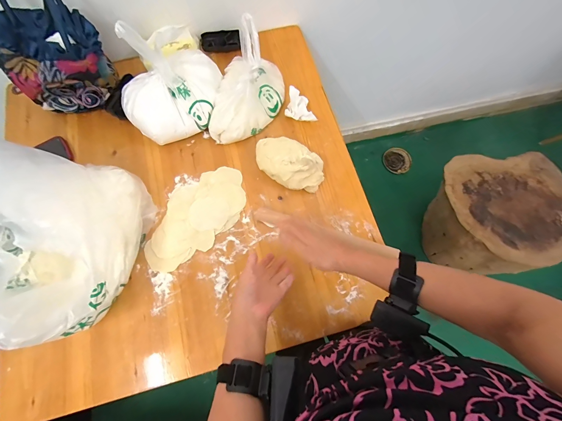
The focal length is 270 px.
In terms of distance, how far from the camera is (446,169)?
1.03 meters

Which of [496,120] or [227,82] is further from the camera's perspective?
[496,120]

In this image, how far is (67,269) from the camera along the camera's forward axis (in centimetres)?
53.9

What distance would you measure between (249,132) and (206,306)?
0.39m

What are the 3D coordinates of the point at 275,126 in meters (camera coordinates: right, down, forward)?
(-0.014, -0.203, 0.660)

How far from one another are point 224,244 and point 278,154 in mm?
220

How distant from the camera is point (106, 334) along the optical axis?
0.52 metres

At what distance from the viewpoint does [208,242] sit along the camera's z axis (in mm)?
572

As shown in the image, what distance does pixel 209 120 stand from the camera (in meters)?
0.63

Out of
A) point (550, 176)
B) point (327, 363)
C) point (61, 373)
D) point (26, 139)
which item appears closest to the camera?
point (327, 363)

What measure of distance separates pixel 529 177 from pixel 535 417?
115.8 cm

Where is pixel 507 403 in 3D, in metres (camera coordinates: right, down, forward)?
(0.152, 0.130, 0.184)

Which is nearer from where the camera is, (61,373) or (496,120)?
(61,373)

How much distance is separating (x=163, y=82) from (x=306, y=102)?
1.037 ft

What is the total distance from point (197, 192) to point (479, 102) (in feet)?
4.95

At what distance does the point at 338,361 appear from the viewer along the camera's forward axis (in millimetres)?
358

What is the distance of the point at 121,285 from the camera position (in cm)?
50.9

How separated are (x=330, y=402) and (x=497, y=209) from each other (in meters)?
1.05

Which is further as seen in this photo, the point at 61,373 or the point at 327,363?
the point at 61,373

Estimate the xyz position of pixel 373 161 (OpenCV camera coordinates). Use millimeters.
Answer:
(478, -258, 1427)

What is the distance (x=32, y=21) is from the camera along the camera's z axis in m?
0.56

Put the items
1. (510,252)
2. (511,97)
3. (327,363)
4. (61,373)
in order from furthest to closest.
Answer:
(511,97) > (510,252) > (61,373) > (327,363)

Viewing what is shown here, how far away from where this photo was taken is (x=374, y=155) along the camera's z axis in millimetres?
1433
